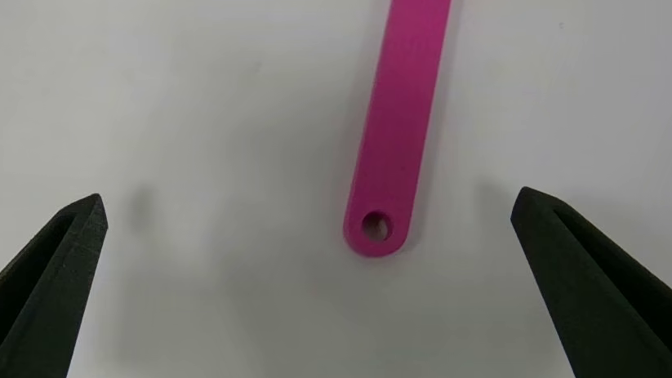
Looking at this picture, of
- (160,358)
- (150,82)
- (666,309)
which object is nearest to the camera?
(666,309)

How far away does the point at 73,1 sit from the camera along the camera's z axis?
16.6 centimetres

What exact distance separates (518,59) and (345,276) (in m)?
0.09

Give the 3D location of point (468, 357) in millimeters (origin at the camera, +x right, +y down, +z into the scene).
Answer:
(37, 48, 153)

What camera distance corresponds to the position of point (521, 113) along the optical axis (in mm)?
175

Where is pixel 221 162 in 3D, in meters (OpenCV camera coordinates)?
(-0.035, -0.008, 0.159)

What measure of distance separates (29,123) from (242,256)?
7.7 cm

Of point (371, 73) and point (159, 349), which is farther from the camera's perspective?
point (371, 73)

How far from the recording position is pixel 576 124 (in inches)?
6.96

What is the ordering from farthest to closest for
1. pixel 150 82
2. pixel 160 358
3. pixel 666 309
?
pixel 150 82 > pixel 160 358 > pixel 666 309

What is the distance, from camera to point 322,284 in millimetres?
153

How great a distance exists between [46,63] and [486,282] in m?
0.15

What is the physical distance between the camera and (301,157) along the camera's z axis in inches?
6.40

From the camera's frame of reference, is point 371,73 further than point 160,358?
Yes

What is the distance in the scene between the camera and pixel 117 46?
164 millimetres

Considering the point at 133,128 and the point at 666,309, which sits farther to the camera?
the point at 133,128

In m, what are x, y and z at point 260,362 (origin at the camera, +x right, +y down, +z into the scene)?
(-0.021, 0.049, 0.145)

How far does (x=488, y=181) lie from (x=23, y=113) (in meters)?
0.14

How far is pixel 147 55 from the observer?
16.4cm

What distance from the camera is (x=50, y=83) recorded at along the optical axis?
15.8 cm

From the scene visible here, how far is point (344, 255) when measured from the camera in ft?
0.51

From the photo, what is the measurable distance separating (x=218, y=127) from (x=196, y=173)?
1.6 centimetres

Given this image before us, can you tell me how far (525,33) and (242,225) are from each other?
0.11 metres
